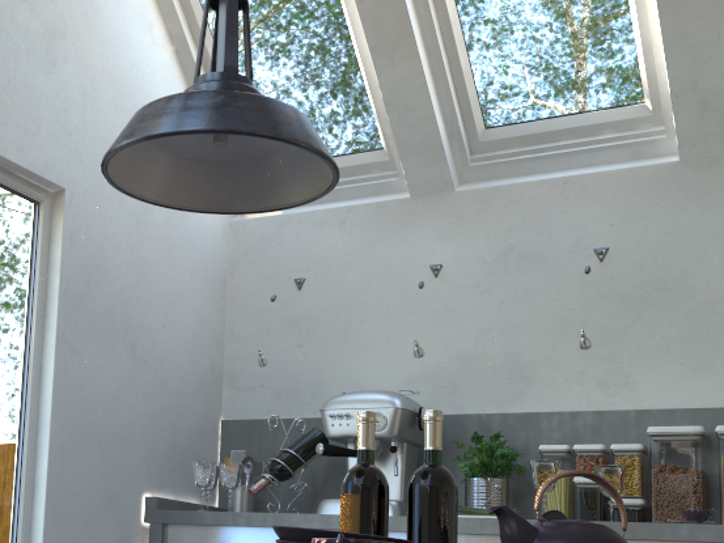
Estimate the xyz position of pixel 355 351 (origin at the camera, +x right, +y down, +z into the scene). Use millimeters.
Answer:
(-29, 320, 4677)

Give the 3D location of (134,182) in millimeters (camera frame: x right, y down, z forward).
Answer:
(-430, -174, 2189)

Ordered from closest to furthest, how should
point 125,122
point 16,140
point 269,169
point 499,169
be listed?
point 269,169, point 16,140, point 125,122, point 499,169

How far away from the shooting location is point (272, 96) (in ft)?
16.0

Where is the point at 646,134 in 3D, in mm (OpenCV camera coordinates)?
(995, -477, 4491)

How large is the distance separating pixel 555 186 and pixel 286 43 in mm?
1185

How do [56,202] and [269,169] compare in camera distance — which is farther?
[56,202]

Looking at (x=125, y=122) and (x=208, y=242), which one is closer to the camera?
(x=125, y=122)

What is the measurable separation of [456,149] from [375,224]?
0.42 meters

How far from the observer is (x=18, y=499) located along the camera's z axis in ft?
12.0

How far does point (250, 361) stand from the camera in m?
4.85

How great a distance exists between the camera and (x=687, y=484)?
13.0 feet

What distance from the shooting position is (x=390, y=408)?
413 centimetres

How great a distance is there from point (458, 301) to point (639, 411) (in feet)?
2.55

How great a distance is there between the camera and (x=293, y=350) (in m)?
4.78

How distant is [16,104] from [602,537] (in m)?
2.59

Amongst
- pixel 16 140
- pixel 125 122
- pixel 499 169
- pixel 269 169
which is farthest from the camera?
pixel 499 169

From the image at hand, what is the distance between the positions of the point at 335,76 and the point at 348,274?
0.79 meters

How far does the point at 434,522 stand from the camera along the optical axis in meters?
2.10

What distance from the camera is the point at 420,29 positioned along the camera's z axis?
446 cm

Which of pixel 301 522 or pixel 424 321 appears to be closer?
pixel 301 522

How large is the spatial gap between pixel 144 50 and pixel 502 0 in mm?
1335

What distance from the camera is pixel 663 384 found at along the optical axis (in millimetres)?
4206
